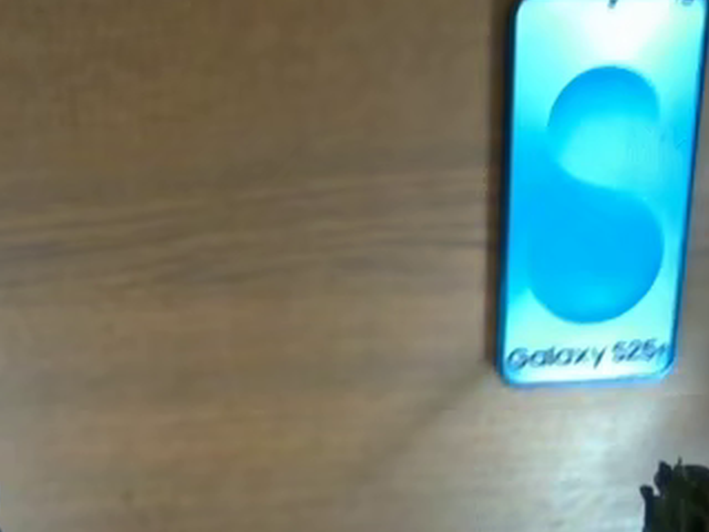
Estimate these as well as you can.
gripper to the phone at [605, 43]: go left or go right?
right
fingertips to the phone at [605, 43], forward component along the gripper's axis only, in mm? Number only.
200
